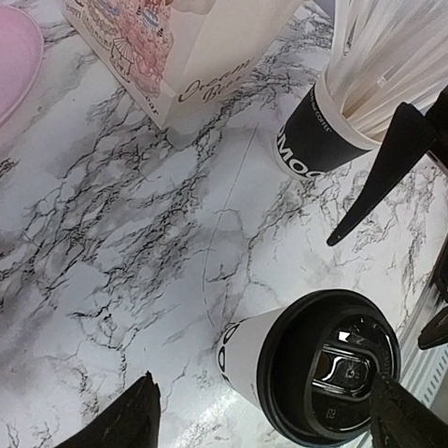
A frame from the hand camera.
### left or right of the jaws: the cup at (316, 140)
right

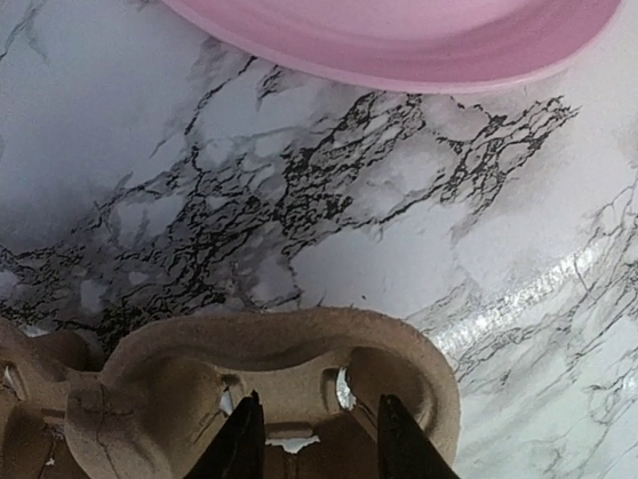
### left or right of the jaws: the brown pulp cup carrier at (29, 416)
left

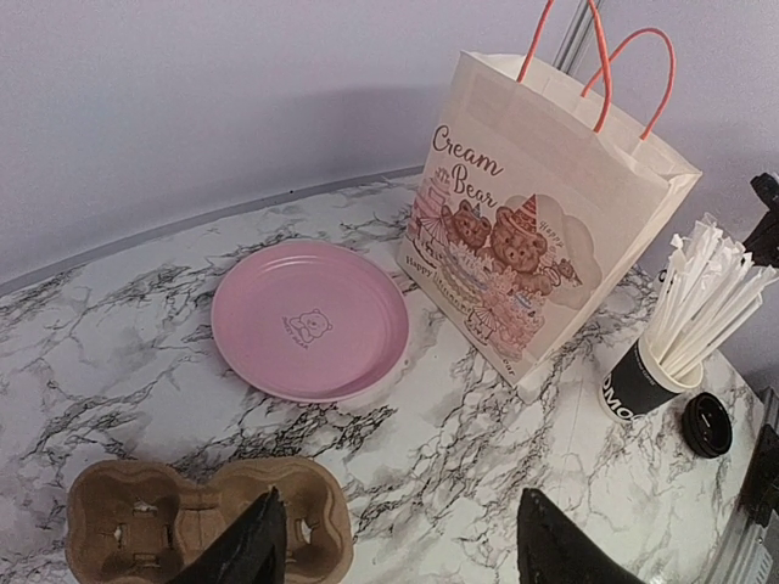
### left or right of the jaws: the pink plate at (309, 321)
left

